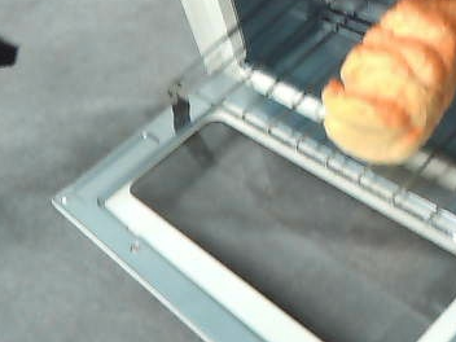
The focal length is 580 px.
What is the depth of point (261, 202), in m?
0.425
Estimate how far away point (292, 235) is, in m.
0.403
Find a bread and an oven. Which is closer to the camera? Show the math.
Bread: at (393, 92), depth ≈ 29.1 cm
Oven: at (350, 283), depth ≈ 37.4 cm
Depths: 29.1 < 37.4
Closer: bread
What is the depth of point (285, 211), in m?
0.416
